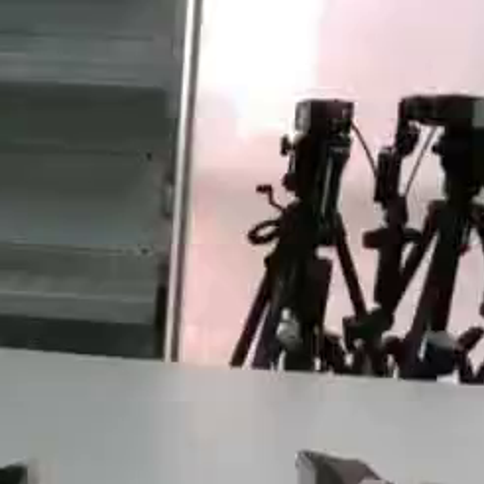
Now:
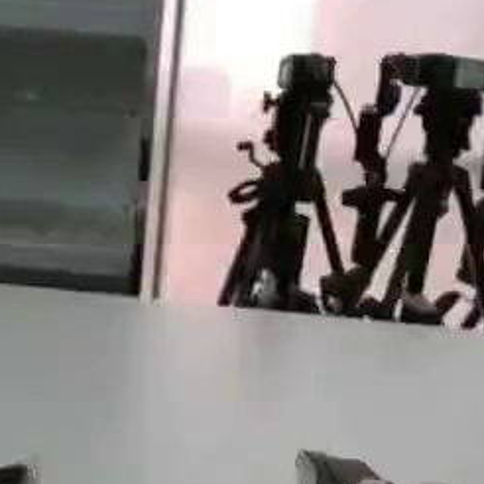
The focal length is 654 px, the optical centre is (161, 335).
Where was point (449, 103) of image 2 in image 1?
[468, 141]
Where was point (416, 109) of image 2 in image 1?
[434, 148]
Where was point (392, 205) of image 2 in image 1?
[413, 245]
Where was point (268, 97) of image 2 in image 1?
[286, 141]
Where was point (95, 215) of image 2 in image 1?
[117, 259]
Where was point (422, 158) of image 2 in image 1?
[441, 196]
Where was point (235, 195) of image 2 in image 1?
[254, 236]
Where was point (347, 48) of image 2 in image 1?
[360, 87]
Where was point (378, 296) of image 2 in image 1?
[401, 335]
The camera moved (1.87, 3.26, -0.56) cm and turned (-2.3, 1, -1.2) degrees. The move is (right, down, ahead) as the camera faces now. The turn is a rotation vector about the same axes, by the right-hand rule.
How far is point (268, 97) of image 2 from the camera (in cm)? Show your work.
Same point in image 1: (286, 141)
Lens distortion: small
Without the rotation = (286, 141) rotated by (2.3, -1, 1.2) degrees = (280, 115)
Parallax in y = 115 − 97 = 18 px
Pixels from centre = 115 − 335 = -220 px
Depth = (focal length × move down − pixels from centre × move ahead) ÷ parallax = (654 × 3.26 − (-220) × (-0.56)) ÷ 18 = (2132.04 − 123.2) ÷ 18 = 2008.84 ÷ 18 = 111.6 cm
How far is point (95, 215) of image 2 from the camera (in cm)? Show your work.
Same point in image 1: (117, 259)
Lens distortion: small
Without the rotation = (117, 259) rotated by (2.3, -1, 1.2) degrees = (107, 231)
Parallax in y = 231 − 215 = 16 px
Pixels from centre = 231 − 335 = -104 px
Depth = (focal length × move down − pixels from centre × move ahead) ÷ parallax = (654 × 3.26 − (-104) × (-0.56)) ÷ 16 = (2132.04 − 58.24) ÷ 16 = 2073.8 ÷ 16 = 129.6 cm
